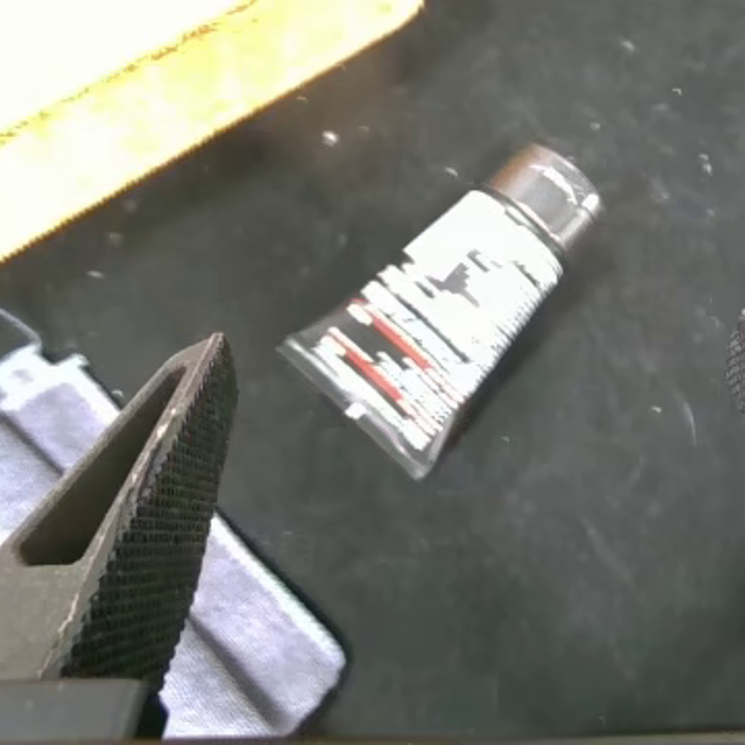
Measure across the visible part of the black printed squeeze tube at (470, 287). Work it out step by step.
True size ≈ 13.1 cm
Opposite edges: (347, 416), (580, 174)
Size in pixels = √((580 - 347)² + (416 - 174)²) = 336 px
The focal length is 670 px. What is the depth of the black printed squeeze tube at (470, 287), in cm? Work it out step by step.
Depth = focal length × true size / size in pixels = 670 × 13.1 / 336 = 26.1 cm
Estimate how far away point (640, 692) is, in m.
0.248
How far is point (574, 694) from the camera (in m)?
0.246
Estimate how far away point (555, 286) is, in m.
0.291
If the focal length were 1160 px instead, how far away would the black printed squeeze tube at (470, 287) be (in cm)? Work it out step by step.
Depth = focal length × true size / size in pixels = 1160 × 13.1 / 336 = 45.2 cm
